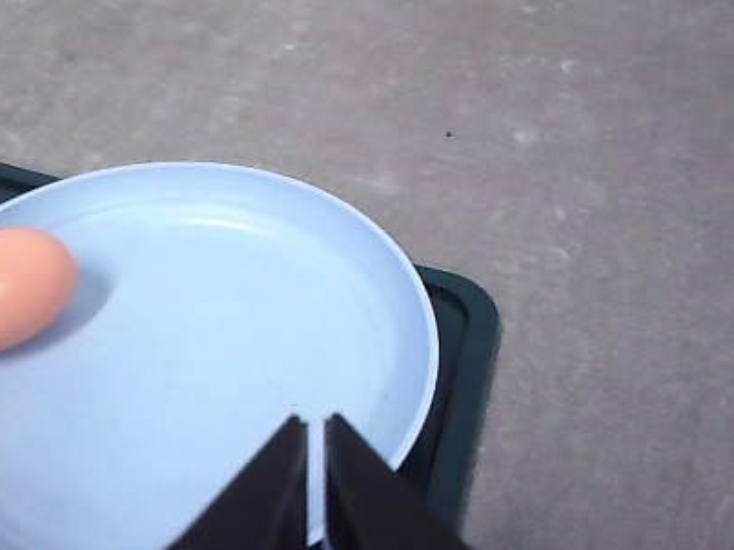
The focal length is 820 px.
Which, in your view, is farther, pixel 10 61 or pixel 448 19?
pixel 448 19

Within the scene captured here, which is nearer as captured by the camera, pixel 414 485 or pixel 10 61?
pixel 414 485

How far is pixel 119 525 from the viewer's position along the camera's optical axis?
26.2 centimetres

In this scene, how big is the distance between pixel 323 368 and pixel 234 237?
3.09 inches

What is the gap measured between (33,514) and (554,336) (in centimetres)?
20.9

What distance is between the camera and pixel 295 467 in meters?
0.104

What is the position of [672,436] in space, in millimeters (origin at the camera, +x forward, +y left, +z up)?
(317, -112, -59)

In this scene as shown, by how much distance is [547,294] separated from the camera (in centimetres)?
36.4

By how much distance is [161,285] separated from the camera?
334 millimetres

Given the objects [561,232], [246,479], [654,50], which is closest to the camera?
[246,479]

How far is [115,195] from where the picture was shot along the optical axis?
351 millimetres

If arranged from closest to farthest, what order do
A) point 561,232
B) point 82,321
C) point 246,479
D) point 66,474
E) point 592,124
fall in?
point 246,479, point 66,474, point 82,321, point 561,232, point 592,124

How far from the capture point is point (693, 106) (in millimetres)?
479

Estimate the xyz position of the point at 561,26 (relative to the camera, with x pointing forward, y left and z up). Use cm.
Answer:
(53.8, -12.6, 16.1)

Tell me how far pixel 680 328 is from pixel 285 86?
246mm

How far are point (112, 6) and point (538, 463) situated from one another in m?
0.393

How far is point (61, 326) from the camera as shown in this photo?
1.035 ft

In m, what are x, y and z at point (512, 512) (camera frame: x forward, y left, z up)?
(0.288, -0.049, -0.081)

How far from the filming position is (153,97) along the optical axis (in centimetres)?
44.9

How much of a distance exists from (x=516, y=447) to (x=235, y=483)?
222 mm

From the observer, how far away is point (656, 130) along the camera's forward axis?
1.508 feet

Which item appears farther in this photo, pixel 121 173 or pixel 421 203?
pixel 421 203

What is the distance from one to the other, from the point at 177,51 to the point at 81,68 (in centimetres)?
5.7
